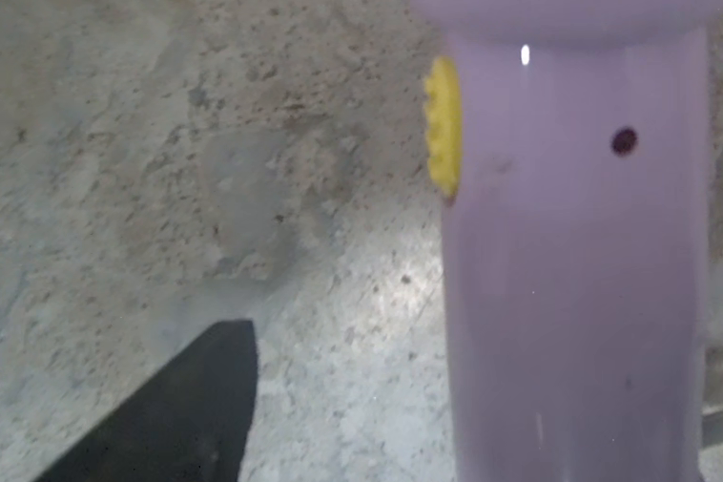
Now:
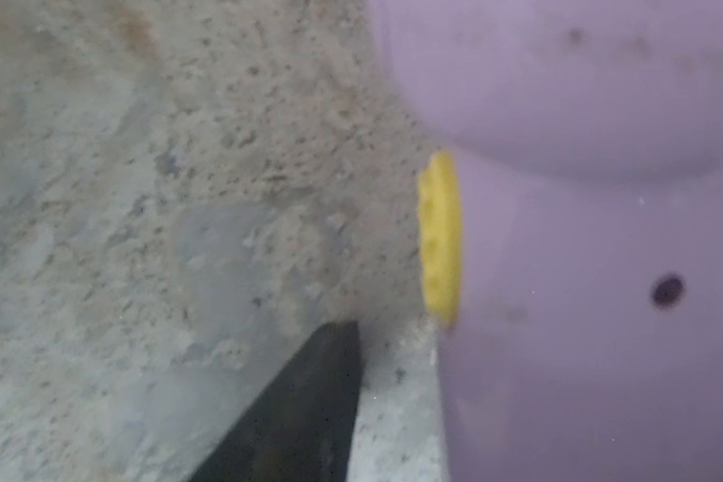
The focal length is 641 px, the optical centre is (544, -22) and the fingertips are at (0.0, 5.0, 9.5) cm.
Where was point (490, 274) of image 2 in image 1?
[485, 139]
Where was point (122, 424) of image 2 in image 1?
[160, 333]
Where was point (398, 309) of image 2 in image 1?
[403, 221]
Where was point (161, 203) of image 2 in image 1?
[194, 132]
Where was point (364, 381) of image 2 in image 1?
[375, 286]
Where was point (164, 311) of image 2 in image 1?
[197, 229]
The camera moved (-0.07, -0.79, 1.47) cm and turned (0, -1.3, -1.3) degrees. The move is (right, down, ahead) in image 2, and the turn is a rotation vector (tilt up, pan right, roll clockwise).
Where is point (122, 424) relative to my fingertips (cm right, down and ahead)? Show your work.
Same point in image 1: (160, 333)
Lens distortion: small
With the camera's turn undone = (160, 333) rotated by (0, 1.3, 1.3) degrees = (172, 320)
Shift in y = 320 − 424 = -104 px
Pixels from centre = 320 − (-22) = 342 px
Depth = (focal length × move down − pixels from centre × move ahead) ÷ shift = (641 × (-0.79) − 342 × 1.47) ÷ (-104) = (-506.39 − 502.74) ÷ (-104) = -1009.13 ÷ (-104) = 9.7 cm
Right of the camera ≈ -6.4 cm
Down from the camera ≈ 6.3 cm
From the fingertips = (right, down, depth) − fingertips = (-6.4, 6.3, 9.7) − (0.0, 5.0, 9.5) = (-6.4, 1.3, 0.2) cm
Between the fingers? no
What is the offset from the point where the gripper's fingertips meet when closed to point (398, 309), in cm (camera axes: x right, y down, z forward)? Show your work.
Same point in image 1: (403, 221)
Lens distortion: small
With the camera's turn undone = (403, 221) rotated by (0, 1.3, 1.3) degrees = (413, 217)
Shift in y = 217 − 309 = -92 px
Pixels from centre = 217 − (-22) = 239 px
Depth = (focal length × move down − pixels from centre × move ahead) ÷ shift = (641 × (-0.79) − 239 × 1.47) ÷ (-92) = (-506.39 − 351.33) ÷ (-92) = -857.72 ÷ (-92) = 9.3 cm
Right of the camera ≈ -2.1 cm
Down from the camera ≈ 4.5 cm
From the fingertips = (right, down, depth) − fingertips = (-2.1, 4.5, 9.3) − (0.0, 5.0, 9.5) = (-2.1, -0.5, -0.2) cm
Between the fingers? maybe
